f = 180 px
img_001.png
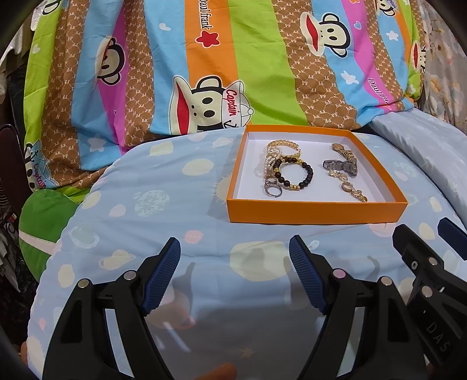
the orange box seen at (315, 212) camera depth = 153 millimeters
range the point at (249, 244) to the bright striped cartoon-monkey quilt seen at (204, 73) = 427 millimeters
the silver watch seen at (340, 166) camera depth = 234 millimeters
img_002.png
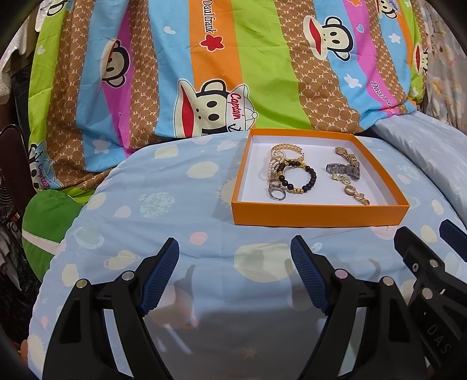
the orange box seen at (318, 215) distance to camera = 154 millimeters
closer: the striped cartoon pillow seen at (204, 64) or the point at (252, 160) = the point at (252, 160)
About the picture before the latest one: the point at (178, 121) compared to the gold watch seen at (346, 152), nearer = the gold watch seen at (346, 152)
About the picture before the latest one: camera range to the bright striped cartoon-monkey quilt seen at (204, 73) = 387 millimeters
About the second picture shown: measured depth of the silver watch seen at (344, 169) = 234 millimeters
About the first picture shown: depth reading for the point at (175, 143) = 340 millimeters
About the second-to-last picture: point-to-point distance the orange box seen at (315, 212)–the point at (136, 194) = 233 millimeters
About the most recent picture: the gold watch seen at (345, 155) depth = 267 millimeters
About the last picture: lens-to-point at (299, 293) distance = 118 millimeters
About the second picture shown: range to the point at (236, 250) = 159 millimeters
